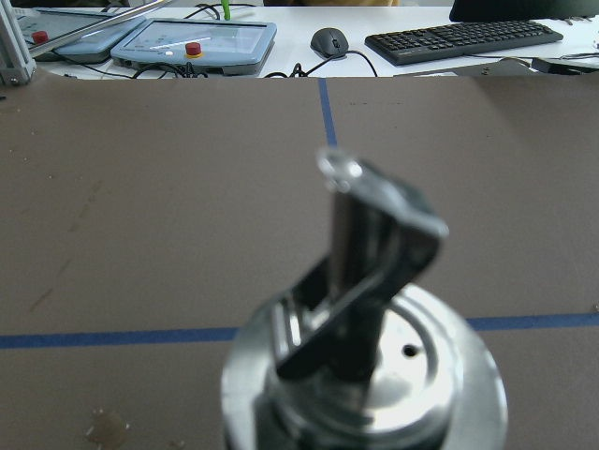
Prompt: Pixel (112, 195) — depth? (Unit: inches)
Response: Pixel (112, 195) sits about 15.5 inches away.

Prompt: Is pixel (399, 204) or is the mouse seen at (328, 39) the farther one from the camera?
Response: The mouse seen at (328, 39), by depth.

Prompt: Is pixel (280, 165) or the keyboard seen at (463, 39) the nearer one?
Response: That would be pixel (280, 165).

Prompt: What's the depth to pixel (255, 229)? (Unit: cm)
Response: About 36.2 centimeters from the camera.

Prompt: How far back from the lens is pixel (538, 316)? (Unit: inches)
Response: Close to 11.8 inches.

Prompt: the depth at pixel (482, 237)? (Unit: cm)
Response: It's 35.8 centimeters away.

